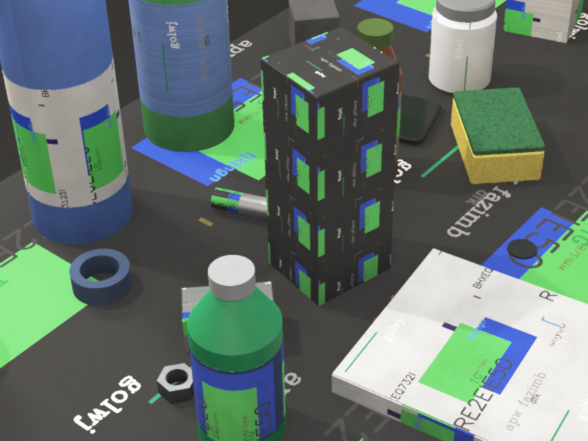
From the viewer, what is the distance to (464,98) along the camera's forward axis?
3.609 feet

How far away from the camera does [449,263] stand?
0.946m

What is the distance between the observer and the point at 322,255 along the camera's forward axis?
905 mm

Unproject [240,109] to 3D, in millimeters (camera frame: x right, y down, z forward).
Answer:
(-53, -110, 1161)

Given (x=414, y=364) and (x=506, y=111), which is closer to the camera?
(x=414, y=364)

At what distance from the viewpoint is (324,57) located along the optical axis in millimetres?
853

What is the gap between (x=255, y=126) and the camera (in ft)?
3.731

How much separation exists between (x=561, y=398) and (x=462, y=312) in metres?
0.108

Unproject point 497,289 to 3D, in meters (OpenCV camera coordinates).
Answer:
(0.160, 0.055, 0.920)

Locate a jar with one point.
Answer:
(462, 44)

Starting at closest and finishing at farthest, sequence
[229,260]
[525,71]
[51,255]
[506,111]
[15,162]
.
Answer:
1. [229,260]
2. [51,255]
3. [506,111]
4. [525,71]
5. [15,162]

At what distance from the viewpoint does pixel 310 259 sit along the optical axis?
0.915 meters

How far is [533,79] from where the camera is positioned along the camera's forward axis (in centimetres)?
119.5

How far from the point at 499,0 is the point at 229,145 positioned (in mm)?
405

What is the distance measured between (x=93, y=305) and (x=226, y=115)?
0.834 ft

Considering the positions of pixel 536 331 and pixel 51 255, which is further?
pixel 51 255

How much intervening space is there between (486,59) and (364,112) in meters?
0.340

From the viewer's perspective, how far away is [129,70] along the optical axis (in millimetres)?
2727

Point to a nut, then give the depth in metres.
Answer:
[176, 390], 0.850 metres
